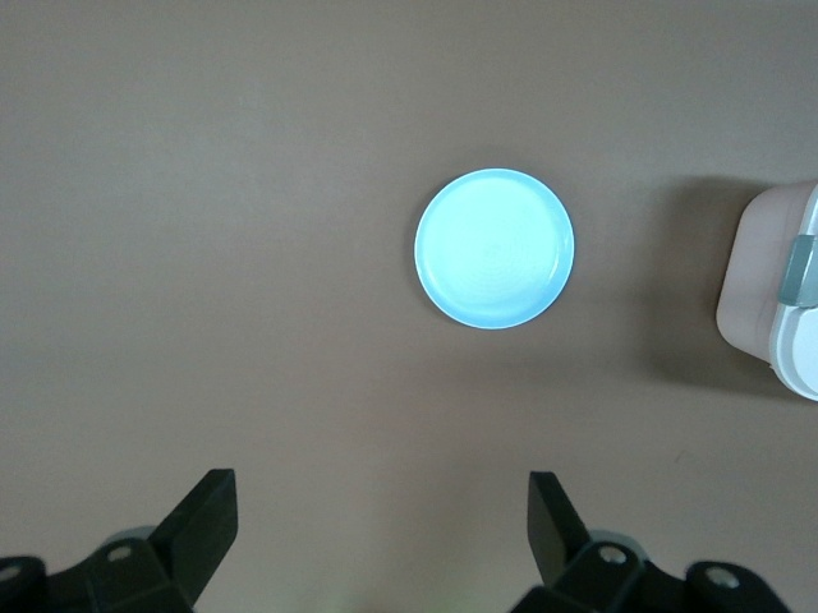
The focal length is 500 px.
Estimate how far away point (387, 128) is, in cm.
56.6
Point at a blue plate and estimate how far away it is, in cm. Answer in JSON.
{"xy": [495, 233], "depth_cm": 58.3}
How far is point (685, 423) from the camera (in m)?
0.633
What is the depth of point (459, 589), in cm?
66.7
